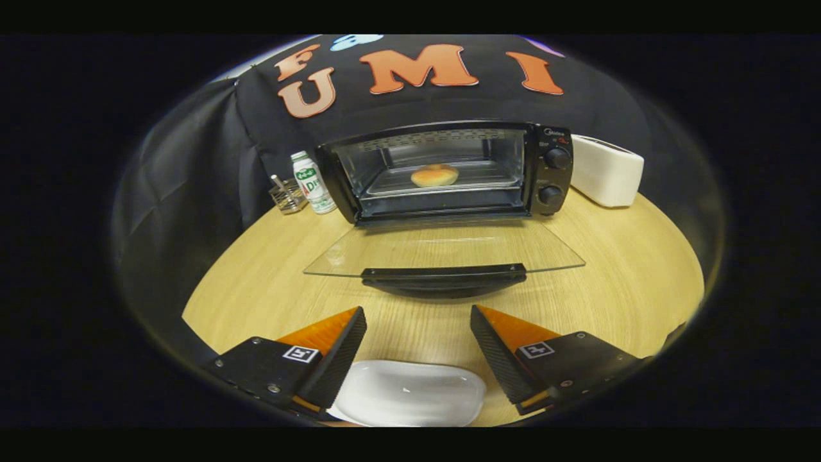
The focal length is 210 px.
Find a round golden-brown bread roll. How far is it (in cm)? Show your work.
Position in the image: (434, 175)
Opposite edges: (410, 177), (458, 173)
Apparent size = √((458 - 410)² + (177 - 173)²) = 48 px
Physical size ≈ 7.6 cm
Depth = focal length × physical size / apparent size = 210 × 7.6 / 48 = 33.2 cm
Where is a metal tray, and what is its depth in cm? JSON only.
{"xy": [494, 183], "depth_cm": 28.1}
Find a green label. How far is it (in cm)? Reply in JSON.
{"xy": [306, 174], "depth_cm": 40.7}
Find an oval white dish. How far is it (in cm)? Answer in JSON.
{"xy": [410, 393], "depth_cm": 14.1}
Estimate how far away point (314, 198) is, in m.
0.464
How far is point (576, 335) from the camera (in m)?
0.072
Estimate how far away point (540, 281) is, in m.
0.210
